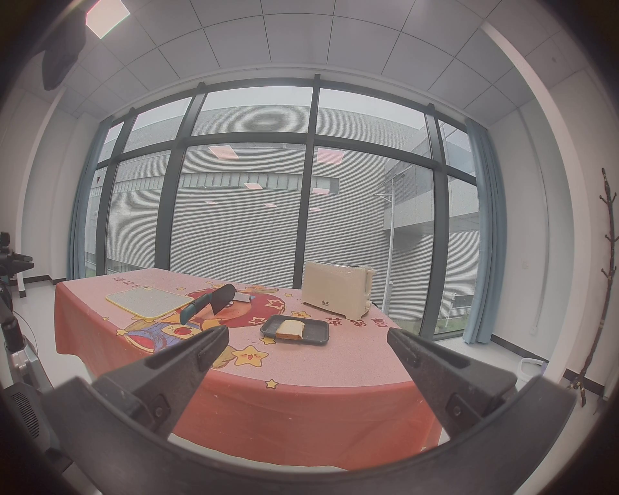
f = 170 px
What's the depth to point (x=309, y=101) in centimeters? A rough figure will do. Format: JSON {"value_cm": 153}
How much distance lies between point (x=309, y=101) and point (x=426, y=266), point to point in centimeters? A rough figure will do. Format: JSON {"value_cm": 224}
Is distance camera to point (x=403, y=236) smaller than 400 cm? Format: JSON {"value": true}
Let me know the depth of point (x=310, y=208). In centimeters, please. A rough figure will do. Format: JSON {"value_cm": 153}
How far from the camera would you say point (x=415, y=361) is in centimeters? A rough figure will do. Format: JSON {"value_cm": 7}
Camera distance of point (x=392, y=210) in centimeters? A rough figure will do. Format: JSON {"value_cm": 157}
